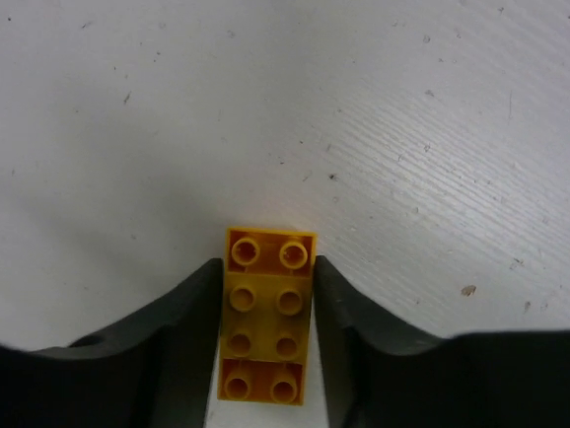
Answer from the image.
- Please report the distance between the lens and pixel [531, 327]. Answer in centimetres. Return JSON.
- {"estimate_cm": 15.5}
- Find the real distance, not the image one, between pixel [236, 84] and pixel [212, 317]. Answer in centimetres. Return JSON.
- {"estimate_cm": 8.6}
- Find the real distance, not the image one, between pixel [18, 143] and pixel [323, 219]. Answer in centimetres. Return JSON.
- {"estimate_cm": 12.3}
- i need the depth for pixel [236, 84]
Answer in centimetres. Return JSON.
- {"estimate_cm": 14.8}
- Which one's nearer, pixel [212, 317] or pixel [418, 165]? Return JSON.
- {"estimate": "pixel [212, 317]"}
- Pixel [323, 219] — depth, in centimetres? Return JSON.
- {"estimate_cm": 15.2}
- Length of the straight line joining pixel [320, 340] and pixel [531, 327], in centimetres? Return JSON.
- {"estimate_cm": 9.6}
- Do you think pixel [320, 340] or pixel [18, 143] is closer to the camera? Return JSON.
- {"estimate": "pixel [320, 340]"}
